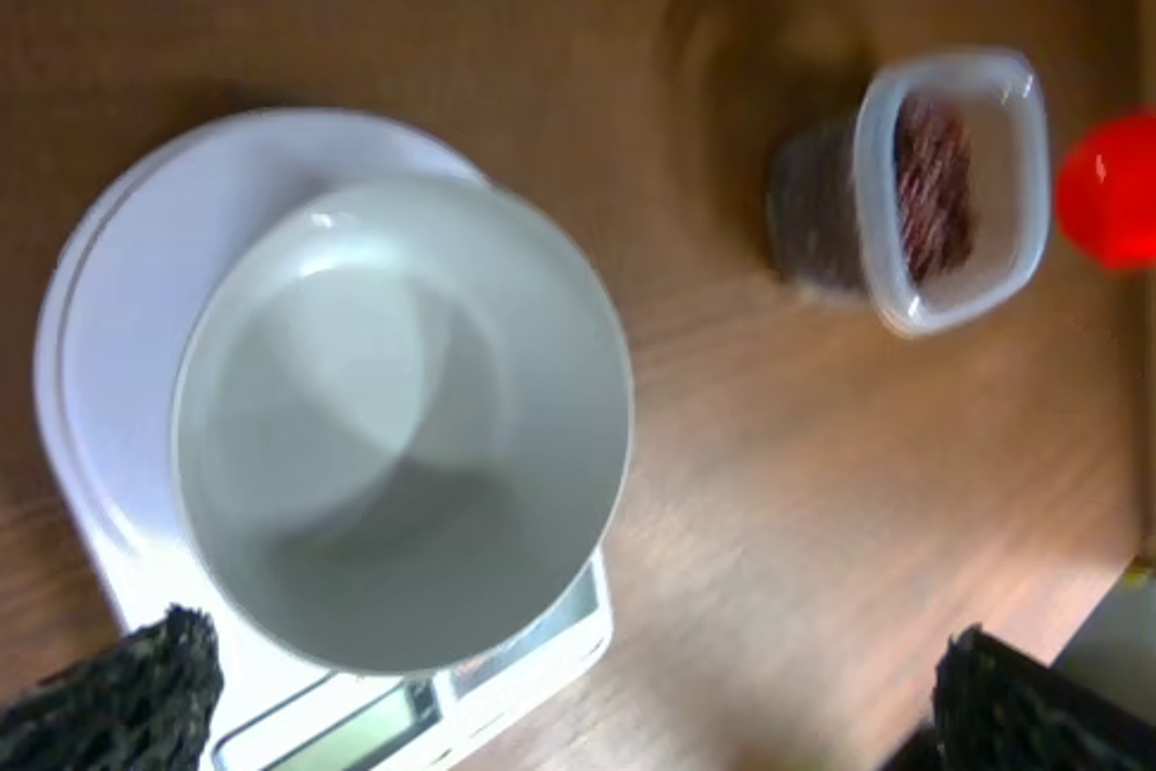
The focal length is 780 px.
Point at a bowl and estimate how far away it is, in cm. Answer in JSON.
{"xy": [403, 403], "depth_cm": 22.4}
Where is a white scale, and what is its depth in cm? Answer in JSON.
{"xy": [334, 741], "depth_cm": 24.2}
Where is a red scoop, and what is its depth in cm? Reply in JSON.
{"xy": [1152, 191], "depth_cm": 31.4}
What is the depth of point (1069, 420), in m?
0.64
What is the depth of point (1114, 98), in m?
0.66
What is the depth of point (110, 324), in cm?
18.1
